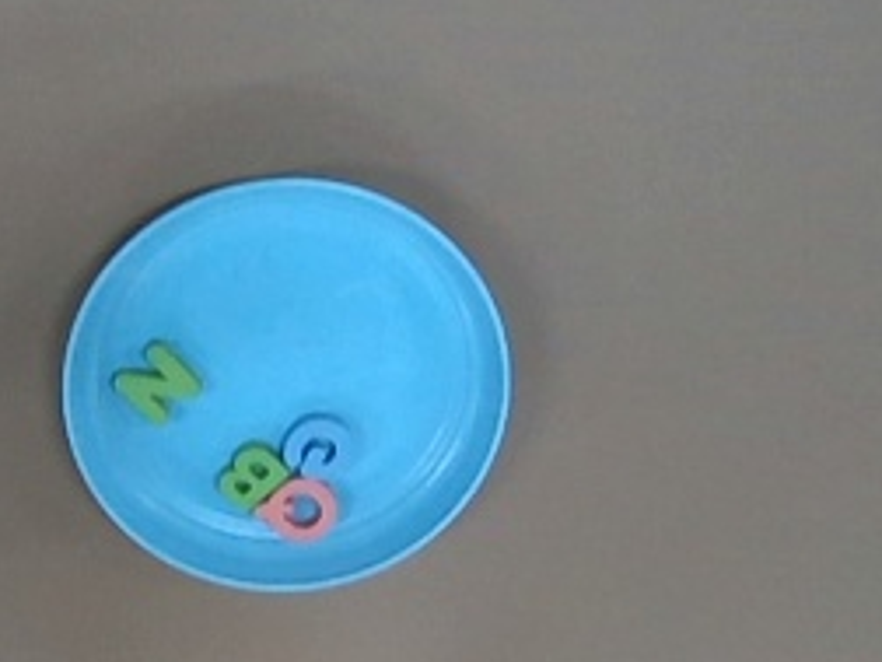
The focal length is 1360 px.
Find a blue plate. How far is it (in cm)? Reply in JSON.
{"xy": [288, 359], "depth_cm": 61.9}
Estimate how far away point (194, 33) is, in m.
0.57
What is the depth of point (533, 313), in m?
0.62
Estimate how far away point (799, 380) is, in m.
0.64
